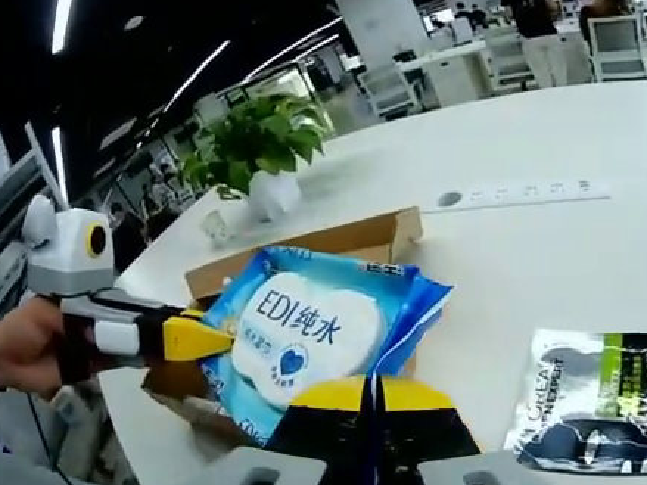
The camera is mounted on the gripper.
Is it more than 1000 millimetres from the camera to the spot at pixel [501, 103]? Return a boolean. False
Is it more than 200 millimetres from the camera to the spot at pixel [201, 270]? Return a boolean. True
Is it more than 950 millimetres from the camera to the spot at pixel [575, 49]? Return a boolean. True
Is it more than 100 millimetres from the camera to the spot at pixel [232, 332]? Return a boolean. True
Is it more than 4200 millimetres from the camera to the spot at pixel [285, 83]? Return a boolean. True
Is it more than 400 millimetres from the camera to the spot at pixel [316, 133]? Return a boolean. True
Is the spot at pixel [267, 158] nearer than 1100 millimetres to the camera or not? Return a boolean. True
